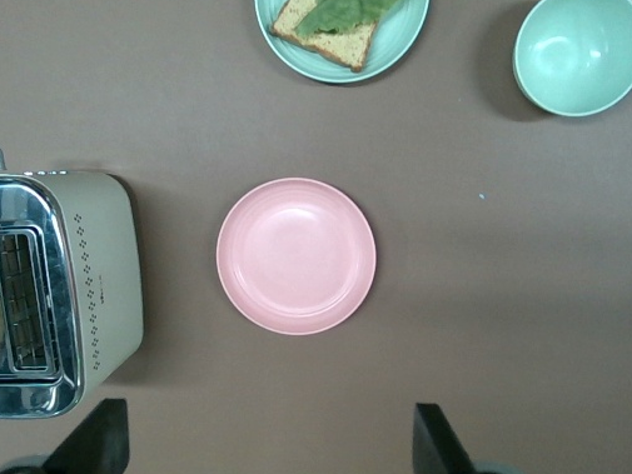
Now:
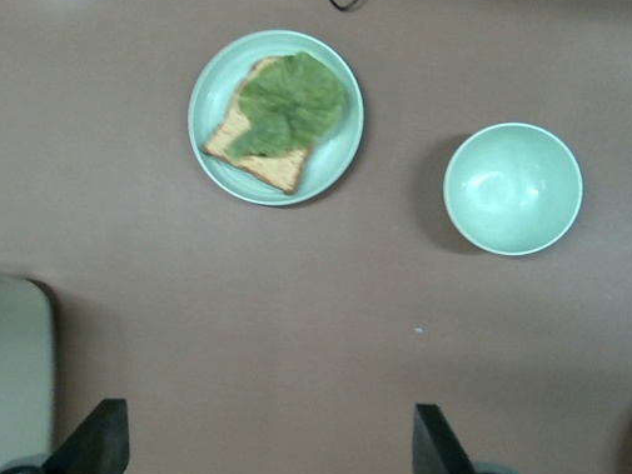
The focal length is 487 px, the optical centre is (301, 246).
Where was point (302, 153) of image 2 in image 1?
[369, 28]
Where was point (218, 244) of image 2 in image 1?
[288, 126]
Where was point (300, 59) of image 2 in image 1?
out of view
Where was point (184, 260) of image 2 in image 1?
[255, 144]
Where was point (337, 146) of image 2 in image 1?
[404, 19]
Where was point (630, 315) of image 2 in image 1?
out of view
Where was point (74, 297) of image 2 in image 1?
[148, 188]
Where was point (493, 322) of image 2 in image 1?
[552, 184]
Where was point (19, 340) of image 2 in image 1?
[113, 226]
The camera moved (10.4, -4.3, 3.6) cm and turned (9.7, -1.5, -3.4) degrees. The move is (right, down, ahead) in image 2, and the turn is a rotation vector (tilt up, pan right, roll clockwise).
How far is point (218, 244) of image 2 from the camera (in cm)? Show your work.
In image 1: (288, 126)
Lens distortion: small
Corrected for the turn = (288, 126) rotated by (-9.7, 1.5, 3.4) degrees = (305, 211)
Disparity in x = 305 − 218 = 87 px
Pixels from centre = 305 − 301 = 4 px
Depth = (focal length × move right − pixels from centre × move ahead) ÷ disparity = (487 × 10.4 − 4 × 3.6) ÷ 87 = (5064.8 − 14.4) ÷ 87 = 5050.4 ÷ 87 = 58.1 cm
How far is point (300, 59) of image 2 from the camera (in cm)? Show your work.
In image 1: out of view, so can't triangulate
Depth ≈ 54.0 cm
